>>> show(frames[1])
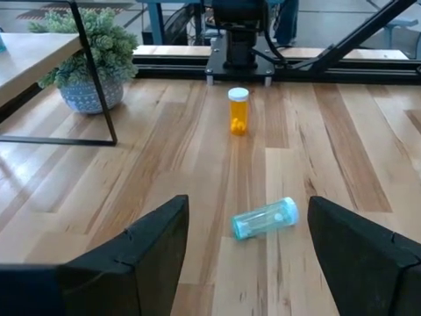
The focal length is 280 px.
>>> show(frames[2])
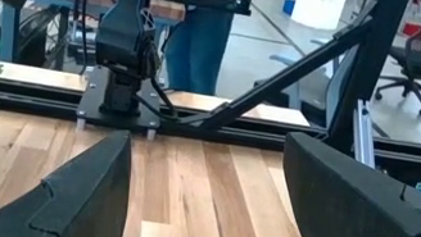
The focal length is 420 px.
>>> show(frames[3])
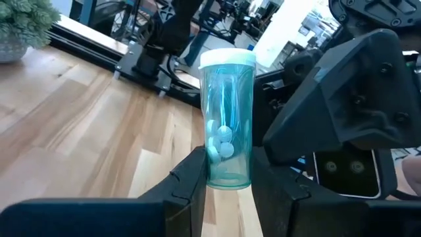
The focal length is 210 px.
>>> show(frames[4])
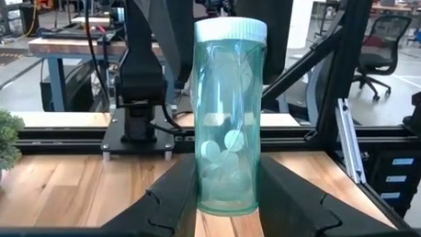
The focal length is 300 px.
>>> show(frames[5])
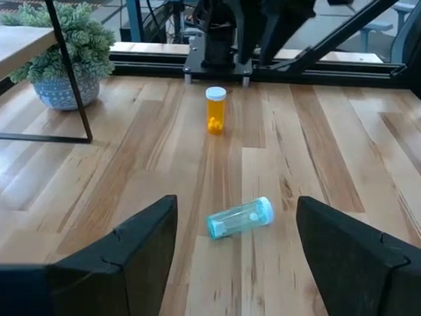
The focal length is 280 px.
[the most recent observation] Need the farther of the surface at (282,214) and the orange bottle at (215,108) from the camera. Depth comparison of the surface at (282,214) and the orange bottle at (215,108): the farther is the orange bottle at (215,108).
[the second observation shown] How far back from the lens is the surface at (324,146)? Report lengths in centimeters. The depth of the surface at (324,146) is 10.0 cm.
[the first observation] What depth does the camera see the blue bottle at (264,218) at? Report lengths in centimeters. Along the camera's viewing axis, the blue bottle at (264,218) is 27.1 cm out.
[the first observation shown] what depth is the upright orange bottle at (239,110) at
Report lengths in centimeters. The camera depth at the upright orange bottle at (239,110) is 38.2 cm.
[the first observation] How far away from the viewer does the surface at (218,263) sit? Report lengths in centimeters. Judging by eye, the surface at (218,263) is 25.5 cm from the camera.
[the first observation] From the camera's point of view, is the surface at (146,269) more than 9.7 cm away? no
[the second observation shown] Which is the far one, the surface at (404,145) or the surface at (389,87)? Between the surface at (404,145) and the surface at (389,87), the one lying at greater depth is the surface at (389,87).
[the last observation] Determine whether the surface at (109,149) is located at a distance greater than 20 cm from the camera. yes
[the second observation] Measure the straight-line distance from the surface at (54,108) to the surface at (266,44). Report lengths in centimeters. The segment joining the surface at (54,108) and the surface at (266,44) has a length of 372.1 cm.
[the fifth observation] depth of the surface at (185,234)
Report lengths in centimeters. The z-distance from the camera to the surface at (185,234) is 27.8 cm.
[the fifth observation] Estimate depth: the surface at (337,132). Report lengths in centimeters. The distance between the camera and the surface at (337,132) comes out to 41.3 cm.
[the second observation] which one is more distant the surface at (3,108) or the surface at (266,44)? Of the surface at (3,108) and the surface at (266,44), the one sitting further away is the surface at (266,44).
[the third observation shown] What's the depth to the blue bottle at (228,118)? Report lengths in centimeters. The blue bottle at (228,118) appears at a camera distance of 10.0 cm.
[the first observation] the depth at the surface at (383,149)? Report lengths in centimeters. From where the picture was taken, the surface at (383,149) is about 36.3 cm away.
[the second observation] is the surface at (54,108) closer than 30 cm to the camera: no
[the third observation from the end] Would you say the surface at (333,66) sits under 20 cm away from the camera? yes
